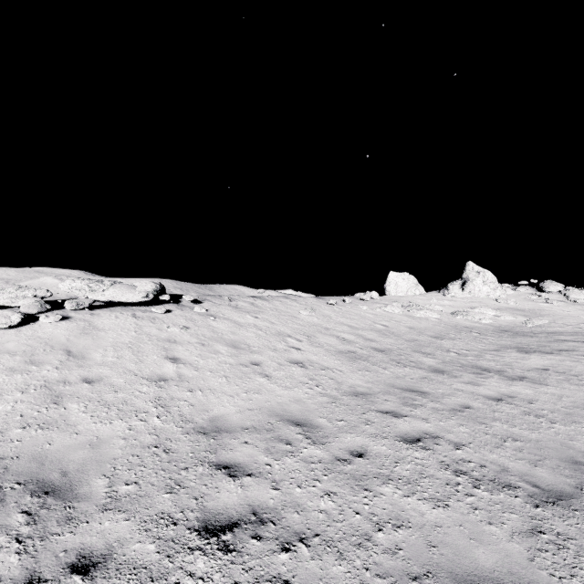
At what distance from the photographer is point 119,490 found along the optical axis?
4.02 metres

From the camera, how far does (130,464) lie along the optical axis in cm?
454

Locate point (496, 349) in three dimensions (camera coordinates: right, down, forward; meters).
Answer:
(9.07, 2.56, 12.92)

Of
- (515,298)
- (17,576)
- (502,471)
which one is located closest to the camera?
(17,576)

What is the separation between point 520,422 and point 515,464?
2134 mm

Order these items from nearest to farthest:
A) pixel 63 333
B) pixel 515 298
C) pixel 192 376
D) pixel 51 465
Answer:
pixel 51 465, pixel 192 376, pixel 63 333, pixel 515 298

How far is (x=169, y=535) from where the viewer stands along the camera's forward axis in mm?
3480

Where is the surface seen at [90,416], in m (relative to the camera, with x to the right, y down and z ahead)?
(-3.78, 2.34, 5.48)

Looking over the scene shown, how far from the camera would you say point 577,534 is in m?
3.97

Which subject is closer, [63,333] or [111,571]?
[111,571]

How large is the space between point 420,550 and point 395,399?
14.6 feet

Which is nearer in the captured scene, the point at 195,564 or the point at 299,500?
the point at 195,564

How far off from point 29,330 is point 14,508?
6070mm

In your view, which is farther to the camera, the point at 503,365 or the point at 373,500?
the point at 503,365

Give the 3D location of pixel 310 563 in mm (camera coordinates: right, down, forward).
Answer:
(214, 3112, 3348)

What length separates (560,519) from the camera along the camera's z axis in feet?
13.8

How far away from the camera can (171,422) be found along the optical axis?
19.0 feet

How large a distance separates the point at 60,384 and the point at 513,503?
8.54m

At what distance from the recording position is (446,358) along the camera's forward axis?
11914 millimetres

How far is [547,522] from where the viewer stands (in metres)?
4.15

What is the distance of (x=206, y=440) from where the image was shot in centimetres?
537

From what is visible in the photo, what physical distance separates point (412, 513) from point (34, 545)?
4.68 meters

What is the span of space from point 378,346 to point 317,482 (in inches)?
326
